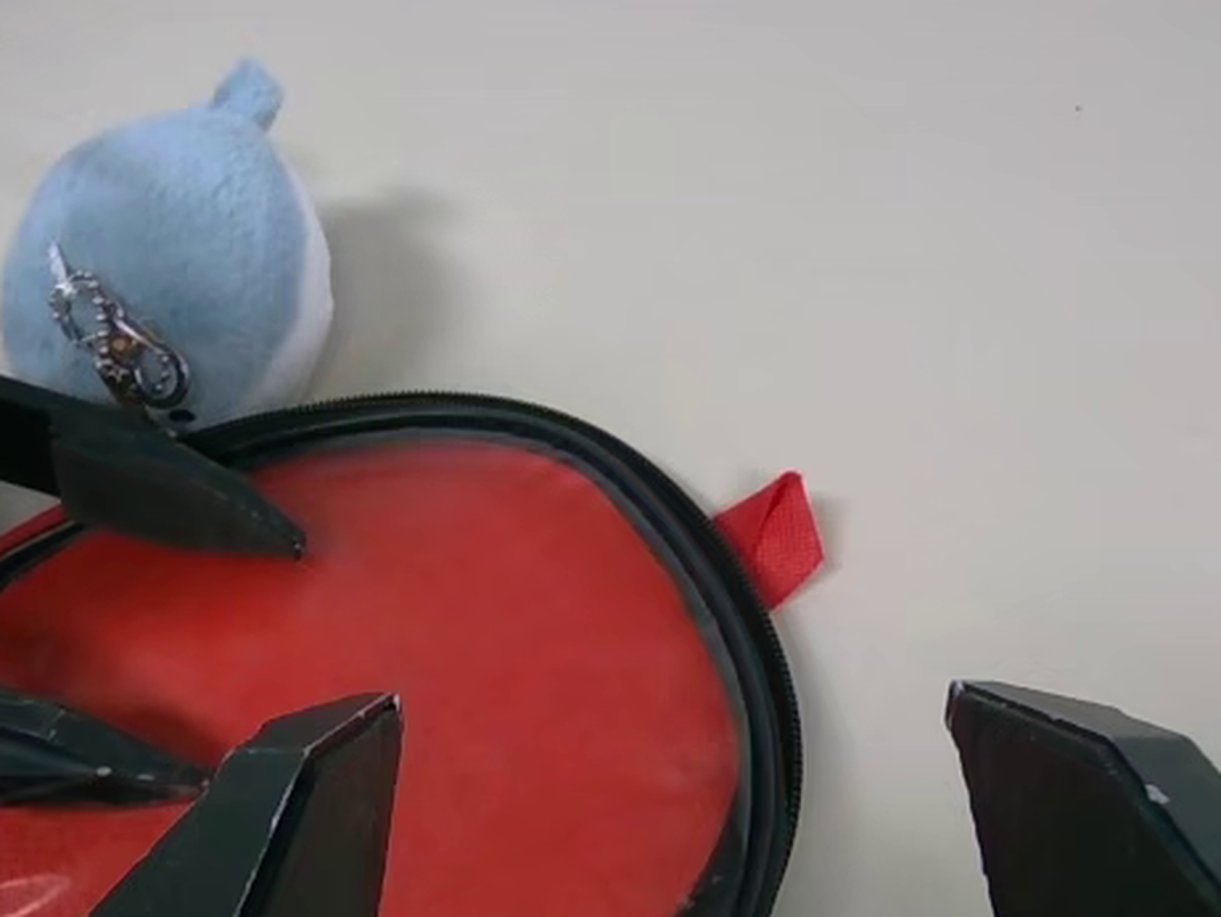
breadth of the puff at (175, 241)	69 millimeters
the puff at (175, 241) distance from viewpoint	211 millimeters
